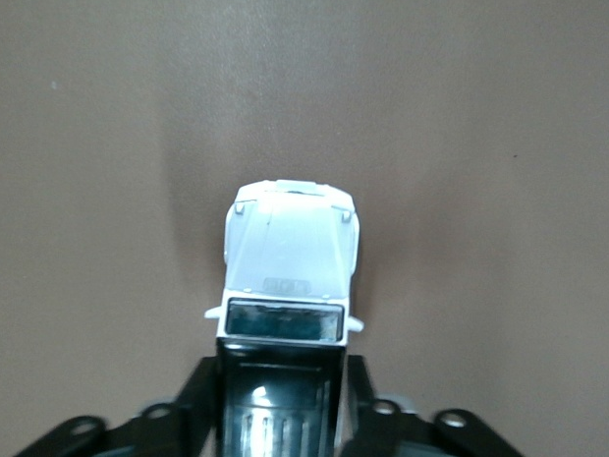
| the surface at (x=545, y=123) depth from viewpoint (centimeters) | 15.9 |
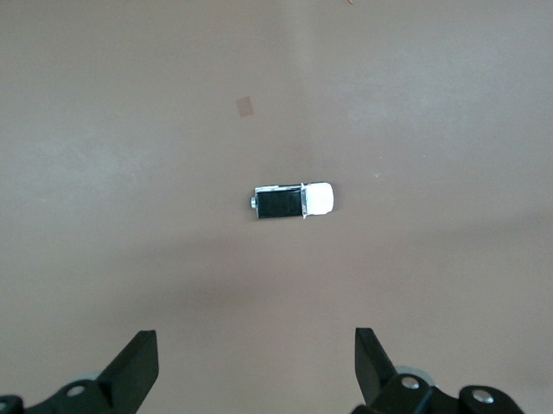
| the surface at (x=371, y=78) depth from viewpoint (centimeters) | 52.8 |
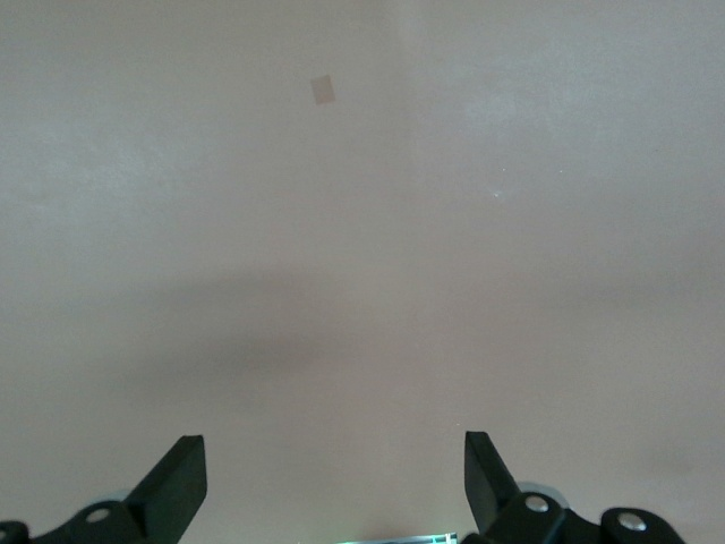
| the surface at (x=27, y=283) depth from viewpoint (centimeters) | 57.8 |
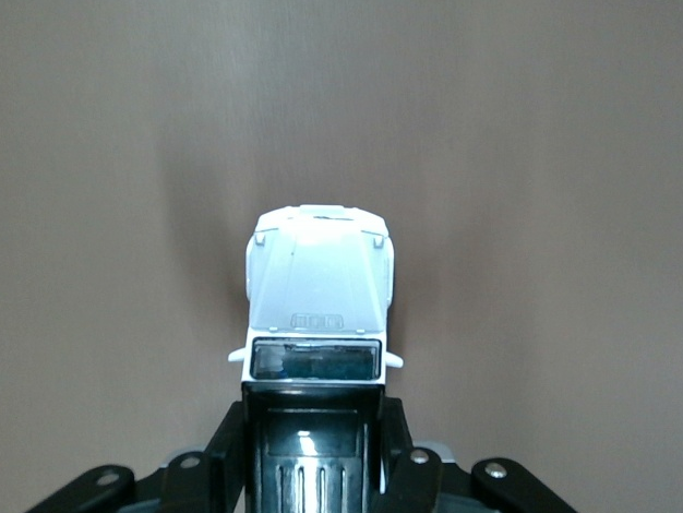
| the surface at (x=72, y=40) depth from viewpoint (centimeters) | 15.2 |
